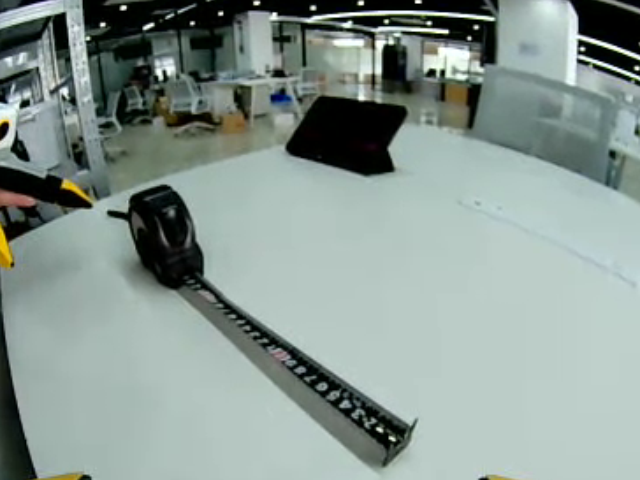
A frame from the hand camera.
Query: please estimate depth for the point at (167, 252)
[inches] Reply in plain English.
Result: The point at (167, 252) sits 12.4in from the camera.
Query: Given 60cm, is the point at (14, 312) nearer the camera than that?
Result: Yep
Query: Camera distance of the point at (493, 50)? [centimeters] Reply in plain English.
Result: Along the camera's viewing axis, the point at (493, 50) is 482.9cm out.
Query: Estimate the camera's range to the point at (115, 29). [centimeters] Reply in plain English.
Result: Measured from the camera, the point at (115, 29) is 449.5cm away.
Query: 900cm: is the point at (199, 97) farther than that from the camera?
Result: Nope
